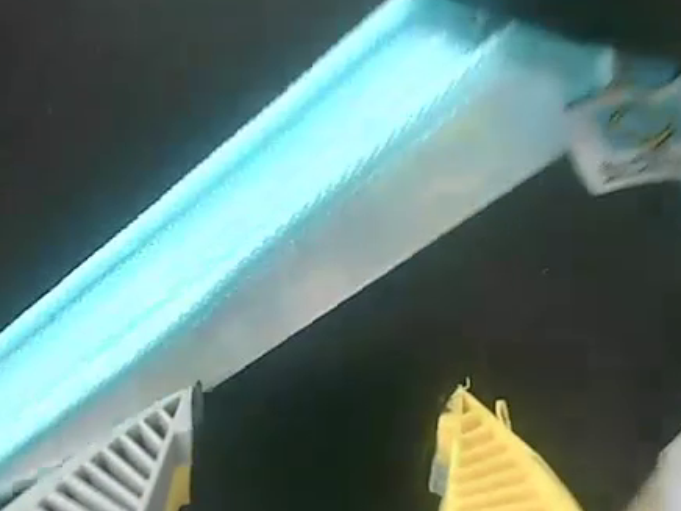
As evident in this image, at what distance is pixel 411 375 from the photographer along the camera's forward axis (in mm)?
321

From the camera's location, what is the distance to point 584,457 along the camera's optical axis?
294mm

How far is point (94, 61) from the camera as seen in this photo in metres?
0.474

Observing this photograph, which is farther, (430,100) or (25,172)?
(25,172)

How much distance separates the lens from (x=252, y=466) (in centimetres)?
29.2

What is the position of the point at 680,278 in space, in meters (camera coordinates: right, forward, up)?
(0.159, 0.354, -0.011)

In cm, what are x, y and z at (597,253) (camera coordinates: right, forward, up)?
(12.5, 36.5, 0.0)

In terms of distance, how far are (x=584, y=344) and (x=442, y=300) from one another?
0.213 ft

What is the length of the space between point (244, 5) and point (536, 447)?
1.215 ft

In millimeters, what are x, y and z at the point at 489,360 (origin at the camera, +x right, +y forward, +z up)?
(66, 325, -47)

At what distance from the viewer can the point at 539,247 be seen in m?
0.369

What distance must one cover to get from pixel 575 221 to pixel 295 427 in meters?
0.182

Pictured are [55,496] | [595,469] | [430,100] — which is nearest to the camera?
[55,496]

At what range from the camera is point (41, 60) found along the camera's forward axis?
475 mm

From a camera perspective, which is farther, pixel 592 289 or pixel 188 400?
pixel 592 289

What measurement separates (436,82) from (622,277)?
0.804 feet

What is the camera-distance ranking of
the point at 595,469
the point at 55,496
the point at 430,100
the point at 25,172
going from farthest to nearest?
the point at 25,172, the point at 595,469, the point at 430,100, the point at 55,496

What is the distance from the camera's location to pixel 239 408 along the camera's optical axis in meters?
0.308

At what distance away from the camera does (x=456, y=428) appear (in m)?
0.117

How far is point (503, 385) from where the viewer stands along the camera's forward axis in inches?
12.42

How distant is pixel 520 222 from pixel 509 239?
1.4 centimetres

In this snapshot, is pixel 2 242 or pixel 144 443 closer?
pixel 144 443
